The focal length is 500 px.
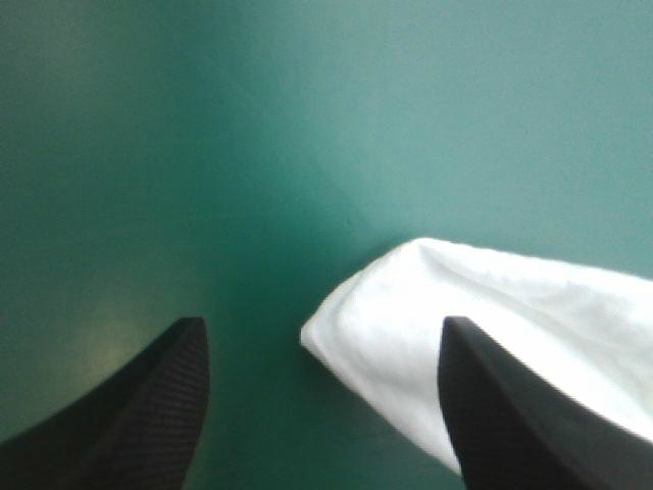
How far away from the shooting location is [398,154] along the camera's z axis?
6.67 inches

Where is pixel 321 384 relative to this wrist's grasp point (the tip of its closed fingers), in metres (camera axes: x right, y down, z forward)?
(-0.002, 0.023, 0.048)

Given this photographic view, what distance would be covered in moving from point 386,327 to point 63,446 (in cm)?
11.0

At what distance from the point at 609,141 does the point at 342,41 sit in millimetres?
95

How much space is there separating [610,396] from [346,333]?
0.087m

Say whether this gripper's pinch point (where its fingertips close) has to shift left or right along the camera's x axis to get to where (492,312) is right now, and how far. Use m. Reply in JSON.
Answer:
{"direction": "right", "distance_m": 0.054}

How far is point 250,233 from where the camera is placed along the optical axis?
0.169 metres

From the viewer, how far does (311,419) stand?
0.167 meters

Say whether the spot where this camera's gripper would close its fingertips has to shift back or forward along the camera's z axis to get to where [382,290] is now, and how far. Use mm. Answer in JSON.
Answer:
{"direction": "forward", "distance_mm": 44}

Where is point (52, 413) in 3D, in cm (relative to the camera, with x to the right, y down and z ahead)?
(-8.9, 6.4, 16.8)

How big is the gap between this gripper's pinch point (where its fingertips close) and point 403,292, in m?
0.051

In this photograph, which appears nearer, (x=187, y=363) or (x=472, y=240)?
(x=187, y=363)

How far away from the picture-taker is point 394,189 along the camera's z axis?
0.554 ft

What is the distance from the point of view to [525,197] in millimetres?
168

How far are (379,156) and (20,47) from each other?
127 mm

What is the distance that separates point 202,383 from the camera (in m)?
0.113

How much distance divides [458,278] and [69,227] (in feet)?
0.428

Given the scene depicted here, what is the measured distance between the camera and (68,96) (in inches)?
6.78

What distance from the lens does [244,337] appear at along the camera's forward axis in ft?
0.550

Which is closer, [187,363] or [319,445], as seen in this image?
[187,363]

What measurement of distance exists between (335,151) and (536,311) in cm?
8.4

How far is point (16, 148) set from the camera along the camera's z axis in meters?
0.172

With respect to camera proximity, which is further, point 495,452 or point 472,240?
point 472,240

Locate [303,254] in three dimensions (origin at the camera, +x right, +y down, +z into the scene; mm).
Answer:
(-6, 12, 168)

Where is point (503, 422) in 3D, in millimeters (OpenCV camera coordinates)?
(30, 33, 84)
